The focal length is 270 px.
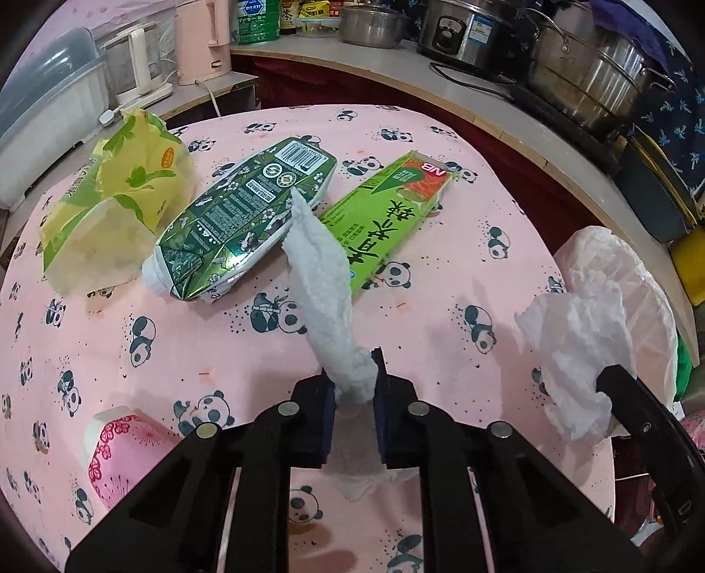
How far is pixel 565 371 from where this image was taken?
0.092m

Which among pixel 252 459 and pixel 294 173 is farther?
pixel 294 173

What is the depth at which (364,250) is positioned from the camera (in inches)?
6.07

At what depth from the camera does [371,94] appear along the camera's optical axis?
386mm

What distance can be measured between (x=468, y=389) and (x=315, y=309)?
10.2 centimetres

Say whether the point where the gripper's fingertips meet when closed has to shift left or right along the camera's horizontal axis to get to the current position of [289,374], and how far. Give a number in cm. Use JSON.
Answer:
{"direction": "left", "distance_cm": 3.4}

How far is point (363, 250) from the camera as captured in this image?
0.506 ft

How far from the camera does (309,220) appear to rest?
0.118 m

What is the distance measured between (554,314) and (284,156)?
17.8 centimetres

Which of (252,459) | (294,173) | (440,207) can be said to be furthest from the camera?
(440,207)

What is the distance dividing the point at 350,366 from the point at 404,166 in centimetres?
17.1

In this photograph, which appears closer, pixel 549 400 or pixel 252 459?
pixel 252 459

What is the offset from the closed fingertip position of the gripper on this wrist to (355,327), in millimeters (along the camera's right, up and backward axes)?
(1, 11, -23)

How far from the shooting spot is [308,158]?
0.508 ft

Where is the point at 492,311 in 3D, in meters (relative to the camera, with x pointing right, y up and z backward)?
(0.094, -0.017, -0.166)

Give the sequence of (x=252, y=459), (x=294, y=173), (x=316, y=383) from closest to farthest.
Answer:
(x=252, y=459) → (x=316, y=383) → (x=294, y=173)

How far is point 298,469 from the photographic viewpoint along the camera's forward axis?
0.362 feet

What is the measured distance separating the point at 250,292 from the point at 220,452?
0.108m

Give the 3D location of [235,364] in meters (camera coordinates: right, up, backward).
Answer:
(-0.065, -0.043, -0.134)

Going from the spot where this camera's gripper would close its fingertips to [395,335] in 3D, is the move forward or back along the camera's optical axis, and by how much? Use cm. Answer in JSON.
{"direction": "forward", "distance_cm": 2.2}

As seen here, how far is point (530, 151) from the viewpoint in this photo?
0.267 meters

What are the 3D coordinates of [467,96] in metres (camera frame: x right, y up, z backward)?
(0.184, 0.306, -0.331)

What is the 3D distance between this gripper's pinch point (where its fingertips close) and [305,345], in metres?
0.030

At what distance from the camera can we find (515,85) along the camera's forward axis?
0.346 metres

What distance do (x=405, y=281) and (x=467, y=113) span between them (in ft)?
0.957

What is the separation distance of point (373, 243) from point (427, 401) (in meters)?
0.094

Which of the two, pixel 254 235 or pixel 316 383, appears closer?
pixel 316 383
